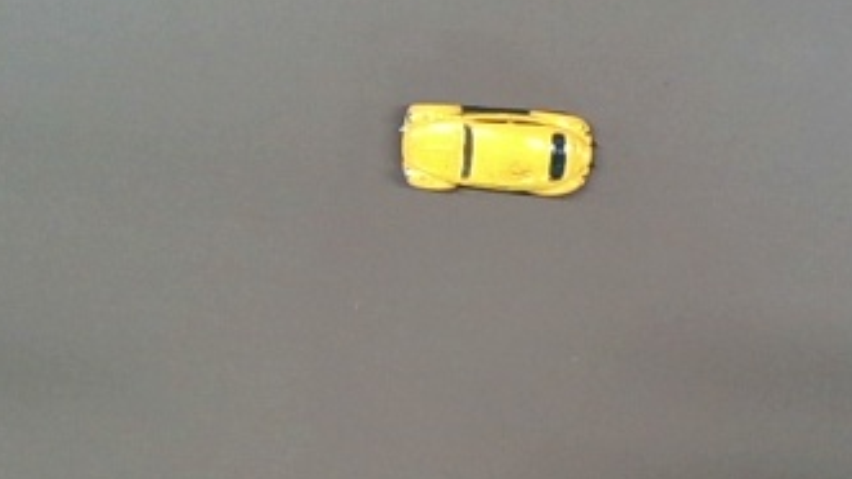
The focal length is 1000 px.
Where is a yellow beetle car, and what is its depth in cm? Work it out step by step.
Pixel: (459, 145)
Opposite edges: (401, 145), (592, 153)
Size in pixels = √((592 - 401)² + (153 - 145)²) = 191 px
True size ≈ 10.5 cm
Distance from the camera = focal length · true size / size in pixels = 1000 · 10.5 / 191 = 55.0 cm
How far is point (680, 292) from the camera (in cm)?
59.3
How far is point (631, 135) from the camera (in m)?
0.573
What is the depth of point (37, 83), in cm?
56.2
